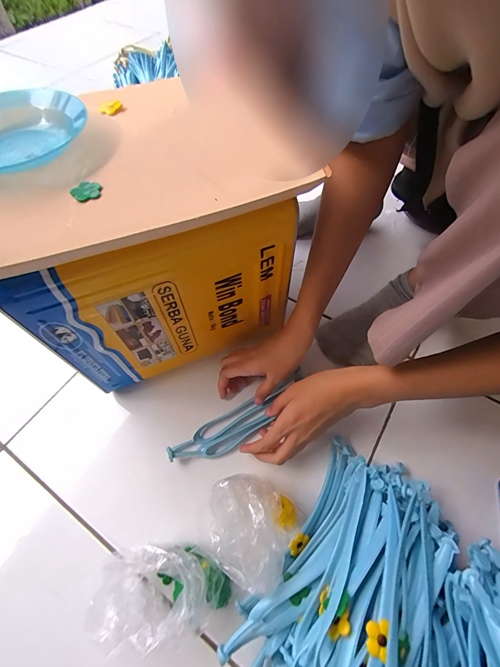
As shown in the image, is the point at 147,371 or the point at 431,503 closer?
the point at 431,503

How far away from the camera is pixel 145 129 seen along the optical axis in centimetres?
30.2

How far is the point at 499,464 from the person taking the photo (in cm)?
36.6

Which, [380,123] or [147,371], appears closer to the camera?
[380,123]

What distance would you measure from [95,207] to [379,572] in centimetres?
38.0

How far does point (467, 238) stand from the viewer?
0.210 m

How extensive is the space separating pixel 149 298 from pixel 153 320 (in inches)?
1.42

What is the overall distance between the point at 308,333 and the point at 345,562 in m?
0.214

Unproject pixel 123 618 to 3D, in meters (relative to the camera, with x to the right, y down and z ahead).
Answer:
(-0.116, 0.260, 0.280)

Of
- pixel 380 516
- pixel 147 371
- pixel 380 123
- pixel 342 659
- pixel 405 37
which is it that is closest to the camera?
pixel 405 37

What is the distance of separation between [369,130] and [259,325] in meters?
0.240

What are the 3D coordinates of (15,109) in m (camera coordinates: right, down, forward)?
(-0.227, -0.217, 0.297)

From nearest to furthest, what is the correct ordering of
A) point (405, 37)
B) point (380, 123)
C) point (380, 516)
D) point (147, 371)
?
point (405, 37) < point (380, 123) < point (380, 516) < point (147, 371)

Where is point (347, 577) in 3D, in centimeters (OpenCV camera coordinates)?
(8.0, 20.0, 25.2)

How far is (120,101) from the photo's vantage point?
0.314m

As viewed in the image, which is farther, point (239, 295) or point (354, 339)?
point (354, 339)

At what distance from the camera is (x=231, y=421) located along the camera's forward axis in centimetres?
40.0

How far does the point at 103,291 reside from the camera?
0.261 metres

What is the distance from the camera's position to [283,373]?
1.178 ft

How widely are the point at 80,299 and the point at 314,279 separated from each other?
0.758ft

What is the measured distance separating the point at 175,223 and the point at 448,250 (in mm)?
212

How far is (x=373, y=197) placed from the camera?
12.48 inches

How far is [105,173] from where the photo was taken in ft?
0.866
